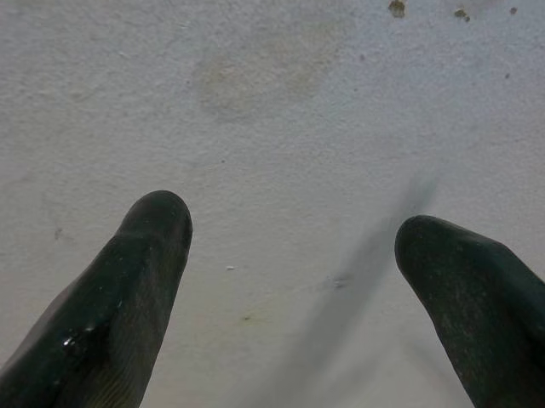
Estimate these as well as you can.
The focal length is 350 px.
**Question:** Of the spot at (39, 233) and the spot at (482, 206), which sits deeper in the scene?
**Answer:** The spot at (482, 206)

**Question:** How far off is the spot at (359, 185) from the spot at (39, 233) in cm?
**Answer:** 17.8 cm

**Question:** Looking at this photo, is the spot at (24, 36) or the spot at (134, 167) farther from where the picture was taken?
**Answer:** The spot at (134, 167)

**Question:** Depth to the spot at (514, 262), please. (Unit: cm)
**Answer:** 6.9 cm

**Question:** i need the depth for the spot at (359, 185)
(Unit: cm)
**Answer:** 20.2 cm

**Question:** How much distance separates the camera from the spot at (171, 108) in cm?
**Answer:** 15.6 cm

